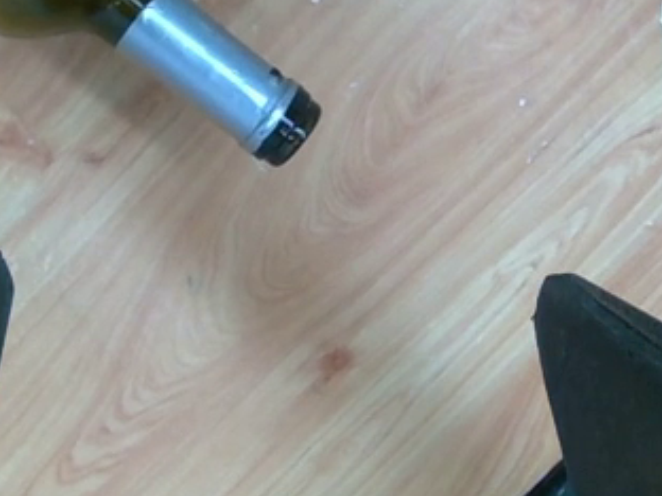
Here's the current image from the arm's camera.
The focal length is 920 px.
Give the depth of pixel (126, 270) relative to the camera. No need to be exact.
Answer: 40 centimetres
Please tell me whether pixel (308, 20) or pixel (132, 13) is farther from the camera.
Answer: pixel (308, 20)
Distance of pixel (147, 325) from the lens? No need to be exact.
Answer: 40 centimetres
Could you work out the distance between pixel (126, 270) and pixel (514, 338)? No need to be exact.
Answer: 18 centimetres
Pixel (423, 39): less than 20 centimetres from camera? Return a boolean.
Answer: false
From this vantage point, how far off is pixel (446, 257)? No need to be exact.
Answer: 42 centimetres
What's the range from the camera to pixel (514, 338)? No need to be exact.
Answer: 44 centimetres
